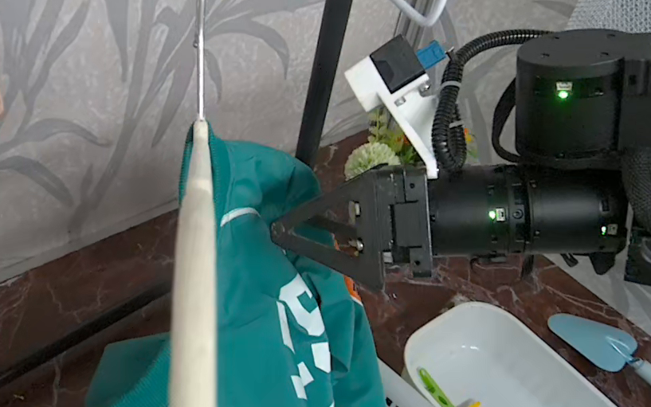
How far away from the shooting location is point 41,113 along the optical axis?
1.888 feet

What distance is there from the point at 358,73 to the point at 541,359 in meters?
0.431

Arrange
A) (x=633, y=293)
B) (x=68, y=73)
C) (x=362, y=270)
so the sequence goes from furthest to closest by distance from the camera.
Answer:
(x=633, y=293) > (x=68, y=73) > (x=362, y=270)

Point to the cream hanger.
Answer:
[194, 300]

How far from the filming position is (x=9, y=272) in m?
0.631

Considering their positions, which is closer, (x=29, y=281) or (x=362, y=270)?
(x=362, y=270)

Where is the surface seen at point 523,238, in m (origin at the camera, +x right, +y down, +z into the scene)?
(0.118, 0.020, 0.373)

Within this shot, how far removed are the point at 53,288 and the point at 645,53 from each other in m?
0.616

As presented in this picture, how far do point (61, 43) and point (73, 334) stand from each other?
1.010 ft

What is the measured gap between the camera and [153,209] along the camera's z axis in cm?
78.0

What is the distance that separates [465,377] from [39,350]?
1.607ft

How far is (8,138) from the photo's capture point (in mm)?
562

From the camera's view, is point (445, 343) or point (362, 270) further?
point (445, 343)

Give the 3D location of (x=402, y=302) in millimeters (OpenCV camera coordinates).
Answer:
(92, 121, 749)

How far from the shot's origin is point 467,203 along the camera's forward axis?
1.212 ft

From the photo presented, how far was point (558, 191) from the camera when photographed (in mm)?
363

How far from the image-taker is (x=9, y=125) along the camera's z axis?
1.823ft

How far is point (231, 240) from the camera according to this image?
0.346 metres
